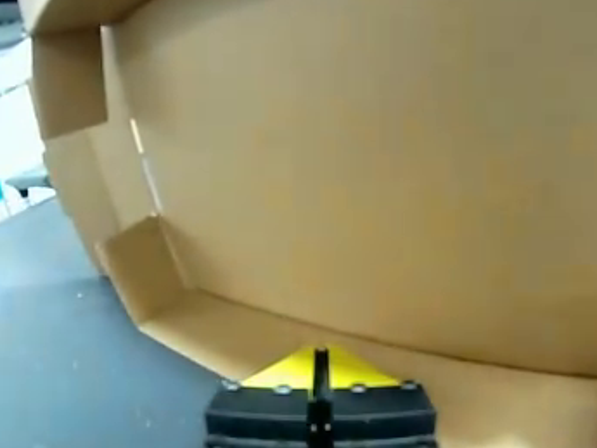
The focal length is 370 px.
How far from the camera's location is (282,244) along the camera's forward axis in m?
0.129

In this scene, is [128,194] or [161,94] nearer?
[161,94]

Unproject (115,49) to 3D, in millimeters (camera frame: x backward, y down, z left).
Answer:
(-143, -82, 89)

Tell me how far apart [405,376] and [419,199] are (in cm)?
5.8

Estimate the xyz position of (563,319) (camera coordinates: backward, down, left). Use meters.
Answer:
(-0.080, 0.028, -0.074)

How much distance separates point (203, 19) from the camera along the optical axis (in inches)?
4.21

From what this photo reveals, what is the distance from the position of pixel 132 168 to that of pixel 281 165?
0.100 metres

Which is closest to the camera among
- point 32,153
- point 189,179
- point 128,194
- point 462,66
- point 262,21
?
point 462,66

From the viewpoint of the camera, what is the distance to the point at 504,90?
69mm

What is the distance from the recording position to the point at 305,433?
69 millimetres

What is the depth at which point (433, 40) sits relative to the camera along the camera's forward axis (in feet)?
0.240

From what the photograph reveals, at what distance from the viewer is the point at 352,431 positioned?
0.070 meters

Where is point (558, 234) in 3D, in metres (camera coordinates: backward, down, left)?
(-0.072, 0.003, -0.063)

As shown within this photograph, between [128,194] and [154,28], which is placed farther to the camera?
[128,194]

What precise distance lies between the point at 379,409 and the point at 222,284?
0.354 feet

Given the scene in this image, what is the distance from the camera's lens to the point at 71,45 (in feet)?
0.414

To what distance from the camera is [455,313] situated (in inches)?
3.95

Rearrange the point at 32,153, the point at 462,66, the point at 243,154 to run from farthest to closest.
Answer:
1. the point at 32,153
2. the point at 243,154
3. the point at 462,66

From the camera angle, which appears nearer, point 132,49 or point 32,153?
point 132,49

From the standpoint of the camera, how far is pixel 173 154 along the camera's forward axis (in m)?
0.145

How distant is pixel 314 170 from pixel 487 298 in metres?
0.063

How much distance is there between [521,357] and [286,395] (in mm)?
73

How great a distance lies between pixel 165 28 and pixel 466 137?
0.115 m
